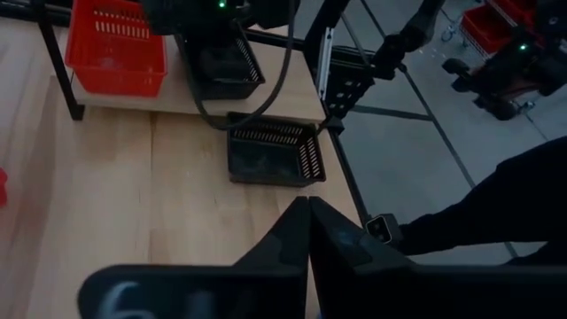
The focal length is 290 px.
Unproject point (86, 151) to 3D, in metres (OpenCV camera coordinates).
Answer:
(-0.275, -0.016, 0.393)

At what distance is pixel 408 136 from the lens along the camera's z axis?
2.197m

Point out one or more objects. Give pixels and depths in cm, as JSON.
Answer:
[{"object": "board", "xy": [288, 99], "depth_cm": 54.0}, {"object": "black basket", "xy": [221, 66], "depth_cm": 34.5}]

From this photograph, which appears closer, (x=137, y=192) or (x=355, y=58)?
(x=137, y=192)

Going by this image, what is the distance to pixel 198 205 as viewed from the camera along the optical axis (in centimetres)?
41.3

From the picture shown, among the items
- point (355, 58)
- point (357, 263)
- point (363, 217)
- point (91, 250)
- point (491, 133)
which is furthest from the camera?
point (491, 133)

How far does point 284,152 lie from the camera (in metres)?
0.524

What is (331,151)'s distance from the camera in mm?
577

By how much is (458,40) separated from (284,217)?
14.120 feet

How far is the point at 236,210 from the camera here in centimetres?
43.1

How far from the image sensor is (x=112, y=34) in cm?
46.8

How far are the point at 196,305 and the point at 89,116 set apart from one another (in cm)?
48.5

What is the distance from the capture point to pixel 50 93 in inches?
16.44

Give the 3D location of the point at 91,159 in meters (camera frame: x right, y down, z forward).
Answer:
(-0.265, -0.003, 0.389)

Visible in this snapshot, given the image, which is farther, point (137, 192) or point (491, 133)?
point (491, 133)

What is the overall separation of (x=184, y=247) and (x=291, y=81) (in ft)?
1.212

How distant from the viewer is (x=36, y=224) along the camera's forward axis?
0.327 m

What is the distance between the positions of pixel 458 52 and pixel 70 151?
13.298 feet
